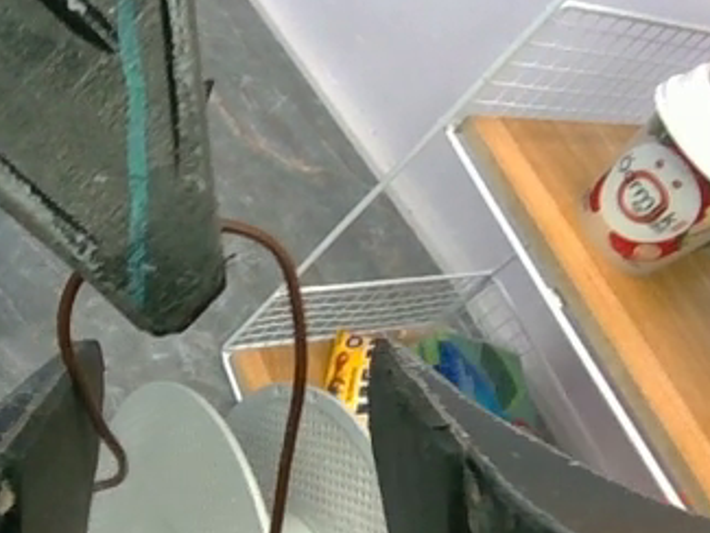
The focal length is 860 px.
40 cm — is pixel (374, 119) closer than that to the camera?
no
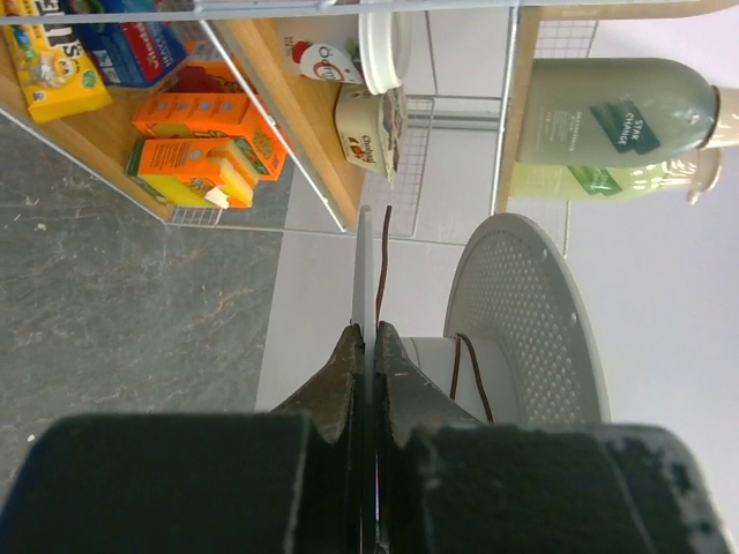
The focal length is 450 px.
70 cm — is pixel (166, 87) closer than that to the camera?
yes
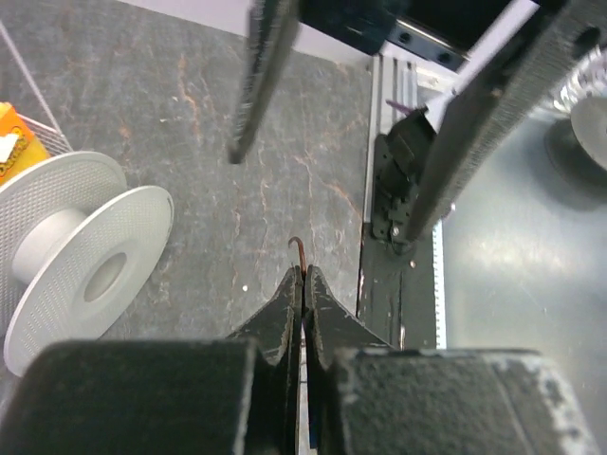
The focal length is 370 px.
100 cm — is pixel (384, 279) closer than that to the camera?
yes
